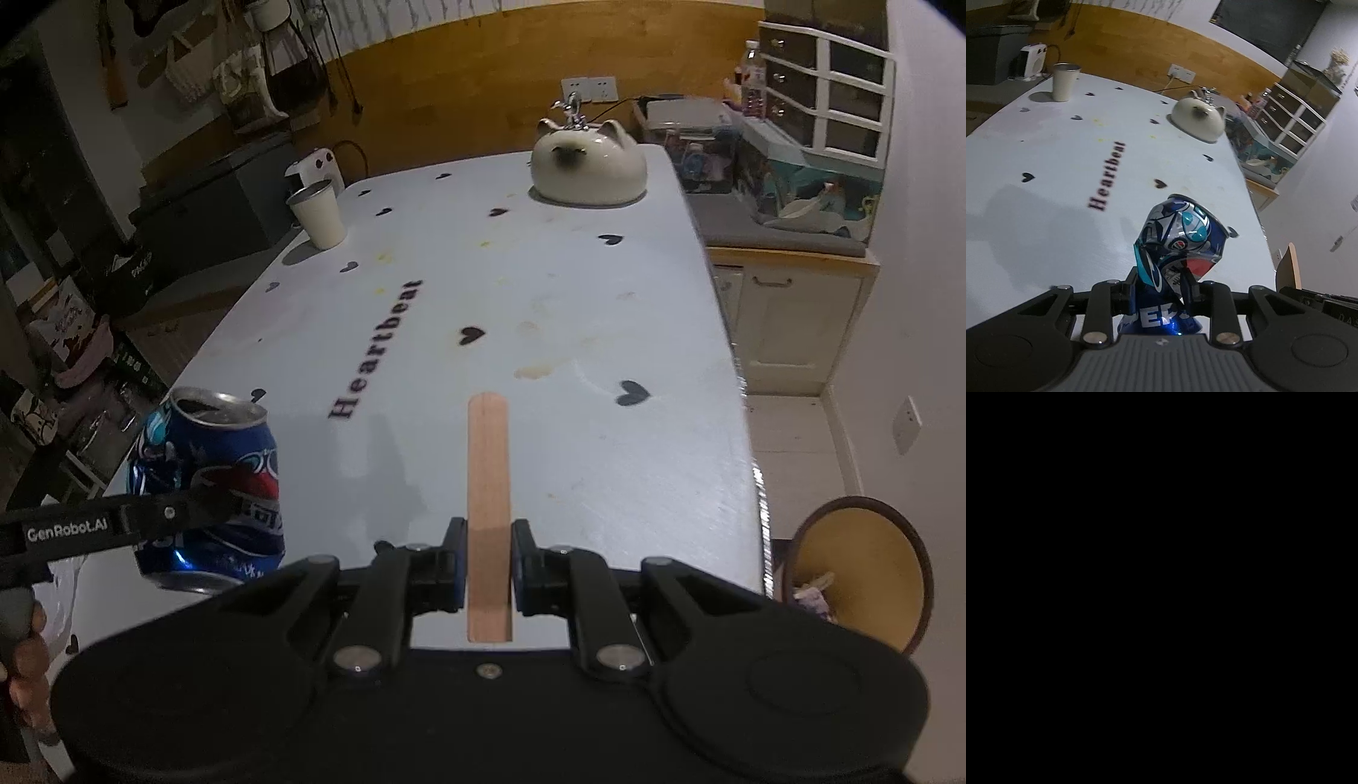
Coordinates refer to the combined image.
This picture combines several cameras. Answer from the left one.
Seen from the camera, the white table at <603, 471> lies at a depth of 31.0cm.
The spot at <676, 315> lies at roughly 39.7cm from the camera.
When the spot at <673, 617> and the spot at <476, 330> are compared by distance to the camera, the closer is the spot at <673, 617>.
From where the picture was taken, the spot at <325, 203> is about 62.8cm away.
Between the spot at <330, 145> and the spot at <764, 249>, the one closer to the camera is the spot at <764, 249>.
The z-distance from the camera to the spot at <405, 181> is 83.3cm.
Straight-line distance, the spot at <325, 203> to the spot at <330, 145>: 109.2cm.
